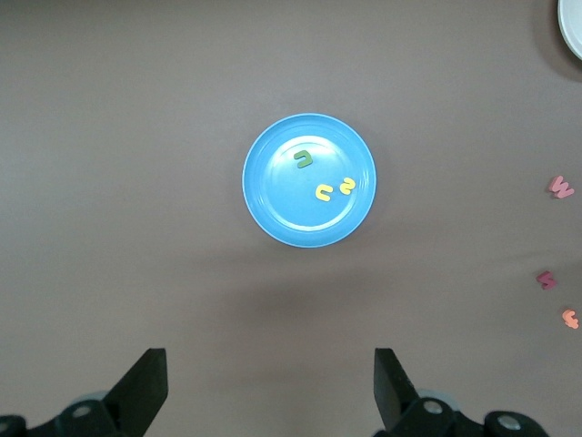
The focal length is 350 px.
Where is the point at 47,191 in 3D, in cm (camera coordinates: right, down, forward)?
(-38.8, -4.9, 55.0)

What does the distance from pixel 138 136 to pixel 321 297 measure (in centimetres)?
38.0

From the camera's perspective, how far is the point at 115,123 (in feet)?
1.751

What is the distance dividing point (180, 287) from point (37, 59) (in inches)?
15.87

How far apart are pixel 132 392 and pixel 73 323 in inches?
22.46

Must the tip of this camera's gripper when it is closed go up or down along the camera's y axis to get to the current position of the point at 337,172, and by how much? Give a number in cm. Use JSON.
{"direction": "up", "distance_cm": 13.8}

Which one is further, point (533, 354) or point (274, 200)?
point (533, 354)

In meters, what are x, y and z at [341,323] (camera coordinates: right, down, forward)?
(0.078, 0.165, 0.576)

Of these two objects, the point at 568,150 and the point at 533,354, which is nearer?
the point at 568,150

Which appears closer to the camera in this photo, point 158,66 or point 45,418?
point 158,66

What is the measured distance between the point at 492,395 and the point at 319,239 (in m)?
0.404

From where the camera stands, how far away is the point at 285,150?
52.9 centimetres

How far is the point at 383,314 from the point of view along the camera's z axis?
0.573 meters

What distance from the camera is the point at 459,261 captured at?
56.0 centimetres

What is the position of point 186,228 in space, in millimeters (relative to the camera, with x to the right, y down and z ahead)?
(-169, 10, 557)

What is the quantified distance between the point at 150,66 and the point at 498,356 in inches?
28.39

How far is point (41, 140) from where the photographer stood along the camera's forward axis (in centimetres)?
53.9

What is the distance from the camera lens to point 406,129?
1.742ft

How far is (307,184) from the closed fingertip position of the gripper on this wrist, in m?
0.392

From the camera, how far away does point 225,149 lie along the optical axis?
0.538 m

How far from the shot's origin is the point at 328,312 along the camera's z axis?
0.574 m

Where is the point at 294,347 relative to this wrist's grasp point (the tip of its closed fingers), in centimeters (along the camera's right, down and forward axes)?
(1.1, 14.4, 41.9)

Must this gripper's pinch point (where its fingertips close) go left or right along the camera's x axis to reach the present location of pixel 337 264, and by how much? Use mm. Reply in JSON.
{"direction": "right", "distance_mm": 80}

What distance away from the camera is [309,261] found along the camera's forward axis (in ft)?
1.843

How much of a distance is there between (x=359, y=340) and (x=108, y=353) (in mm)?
422
